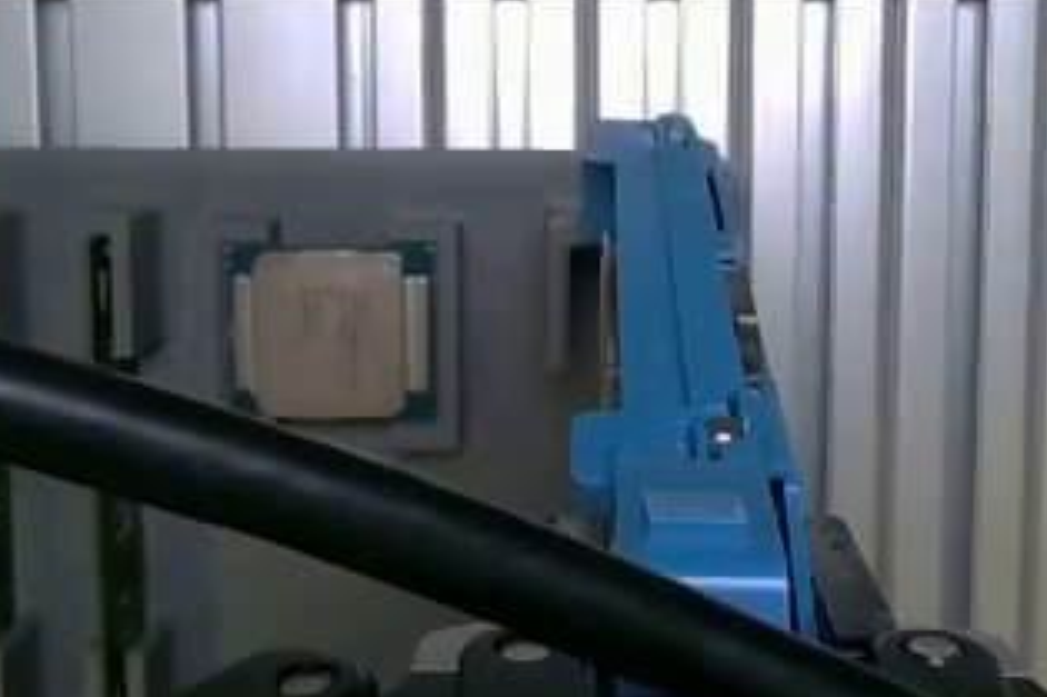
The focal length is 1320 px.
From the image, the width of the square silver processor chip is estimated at 43 mm.
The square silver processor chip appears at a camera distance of 324 mm.
